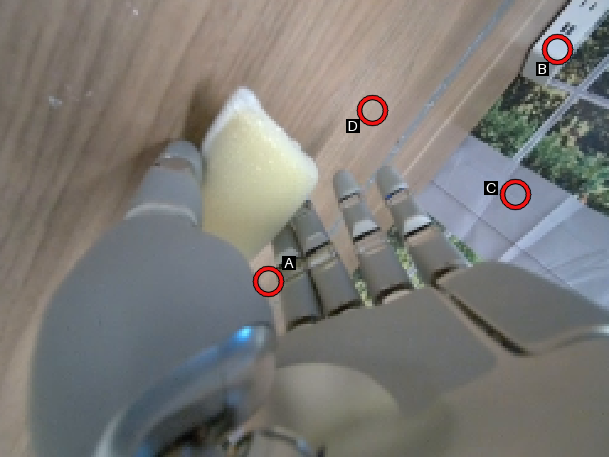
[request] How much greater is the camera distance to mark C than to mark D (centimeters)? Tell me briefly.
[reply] Estimated 25.4 cm.
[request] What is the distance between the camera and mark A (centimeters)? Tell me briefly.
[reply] Estimated at 31.2 cm.
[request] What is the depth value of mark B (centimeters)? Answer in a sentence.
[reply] I'd say 42.9 cm.
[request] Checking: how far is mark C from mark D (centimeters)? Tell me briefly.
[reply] About 39.8 cm.
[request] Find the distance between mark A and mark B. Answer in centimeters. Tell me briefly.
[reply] 52.1 cm
